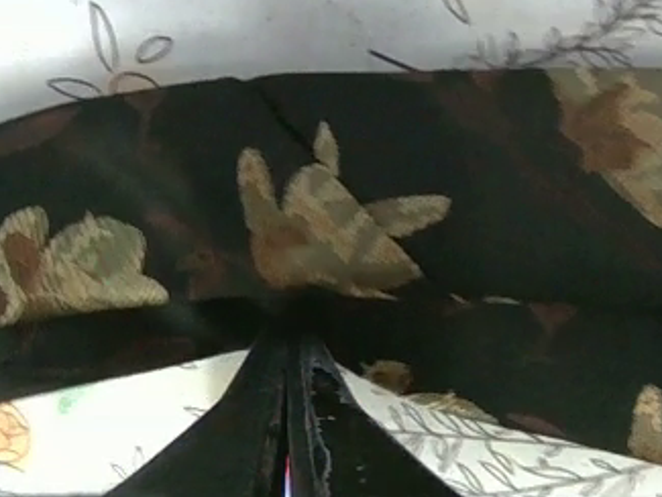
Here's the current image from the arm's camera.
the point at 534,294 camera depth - 13.1 cm
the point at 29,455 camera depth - 17.8 cm
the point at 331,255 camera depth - 12.9 cm
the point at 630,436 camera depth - 13.4 cm
